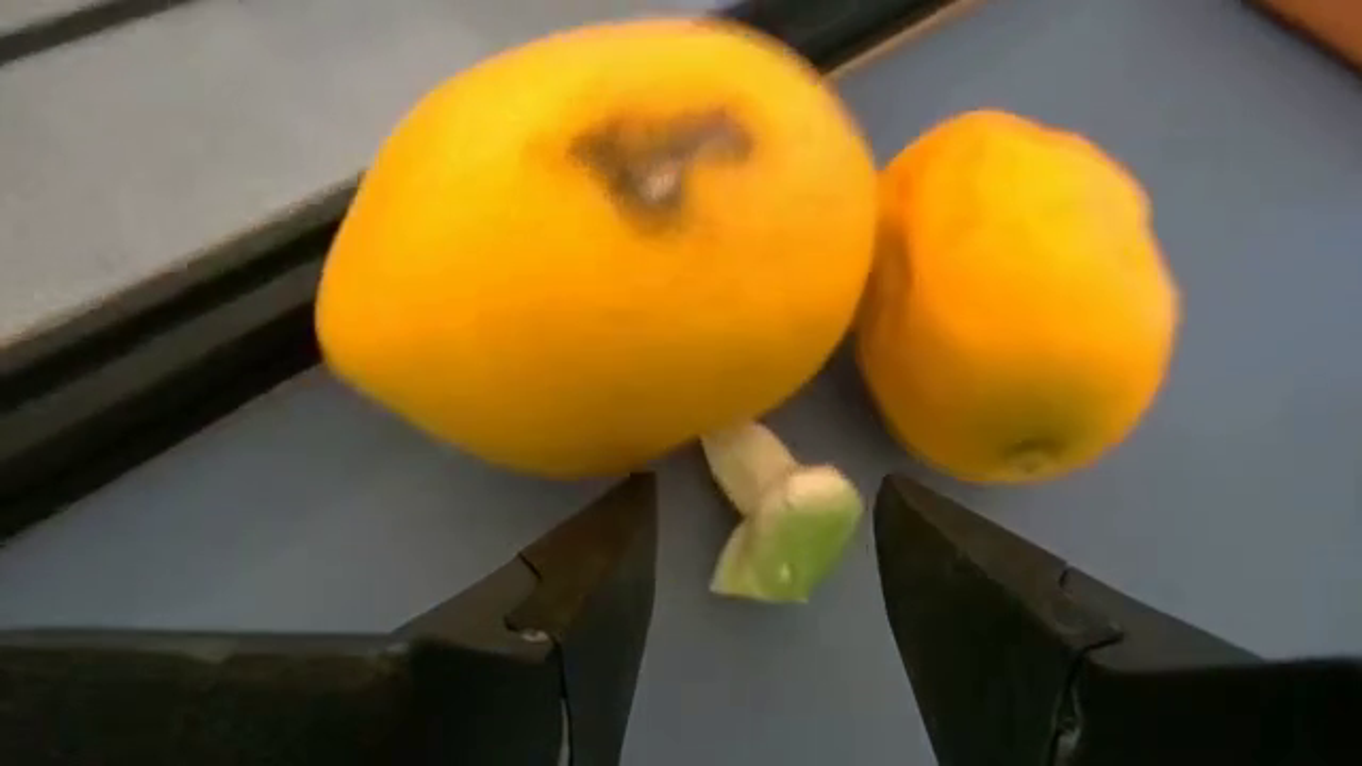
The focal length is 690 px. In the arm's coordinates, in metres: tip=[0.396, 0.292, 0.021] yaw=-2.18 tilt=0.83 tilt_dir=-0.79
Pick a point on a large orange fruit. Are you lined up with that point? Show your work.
Large orange fruit: at (599, 258)
Where the gripper would land if lowered straight down: (735, 527)
Error right in the image ≈ -0.027 m
Error up in the image ≈ 0.018 m
Image right, in the arm's axes = (cos(yaw), sin(yaw)) = (cos(-2.18), sin(-2.18)) = (-0.572, -0.820)
Image up, in the arm's axes = (-sin(yaw), cos(yaw)) = (0.820, -0.572)
Move = error right × image right + error up × image up = -0.027 × (-0.572, -0.820) + 0.018 × (0.820, -0.572) = (0.030, 0.012) m
Goal = tip + move = (0.396, 0.292) + (0.030, 0.012) = (0.426, 0.304) m
Length of the move = √(0.030² + 0.012²) = 0.032 m
Lined up (within 0.02 m)? 0.032 ≥ 0.02, so no
